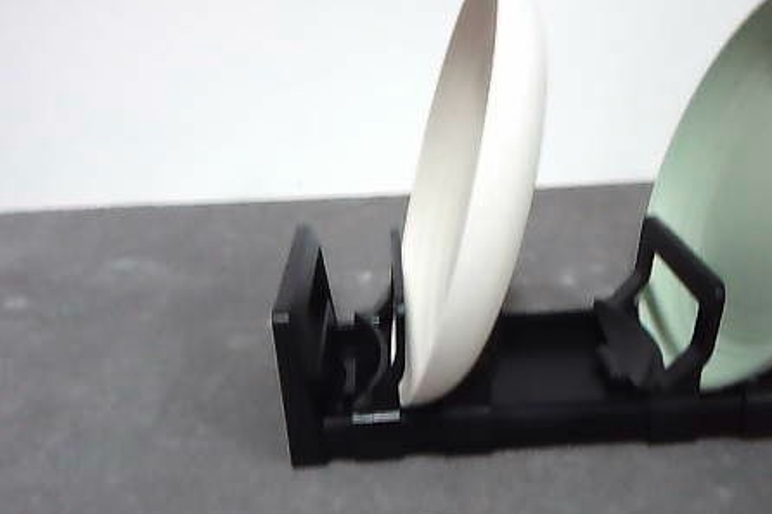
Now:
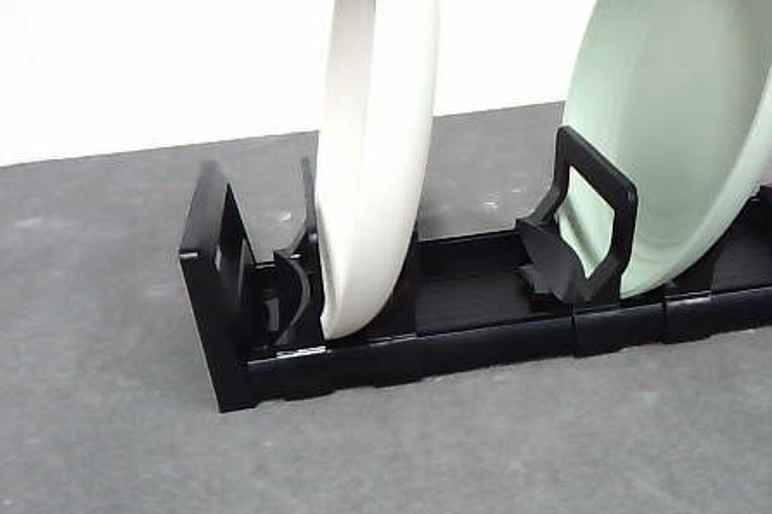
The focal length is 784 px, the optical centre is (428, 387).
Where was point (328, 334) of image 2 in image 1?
[405, 401]
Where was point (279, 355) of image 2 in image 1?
[355, 417]
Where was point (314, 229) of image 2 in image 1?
[400, 296]
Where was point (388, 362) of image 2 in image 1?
[460, 433]
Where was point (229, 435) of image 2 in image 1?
[300, 491]
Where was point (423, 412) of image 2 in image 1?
[492, 487]
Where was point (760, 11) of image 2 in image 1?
out of view
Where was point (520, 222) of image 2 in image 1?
[598, 302]
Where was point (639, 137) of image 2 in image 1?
[726, 231]
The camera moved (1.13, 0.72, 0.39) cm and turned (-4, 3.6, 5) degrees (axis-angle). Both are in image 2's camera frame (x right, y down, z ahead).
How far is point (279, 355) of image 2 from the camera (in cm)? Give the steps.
Same point in image 1: (355, 417)
Lens distortion: small
Corrected for the turn = (355, 417) rotated by (4, -3.6, -5) degrees = (306, 371)
Parallax in x = 306 - 279 = 27 px
Pixels from centre = 306 - 428 = -122 px
Depth = (focal length * move right - pixels from centre * move ahead) / parallax = (784 * 1.13 - (-122) * 0.39) / 27 = (885.92 - (-47.58)) / 27 = 933.5 / 27 = 34.6 cm
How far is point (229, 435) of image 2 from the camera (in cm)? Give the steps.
Same point in image 1: (300, 491)
Lens distortion: small
Corrected for the turn = (300, 491) rotated by (4, -3.6, -5) degrees = (257, 450)
Parallax in x = 257 - 229 = 28 px
Pixels from centre = 257 - 428 = -171 px
Depth = (focal length * move right - pixels from centre * move ahead) / parallax = (784 * 1.13 - (-171) * 0.39) / 28 = (885.92 - (-66.69)) / 28 = 952.61 / 28 = 34.0 cm
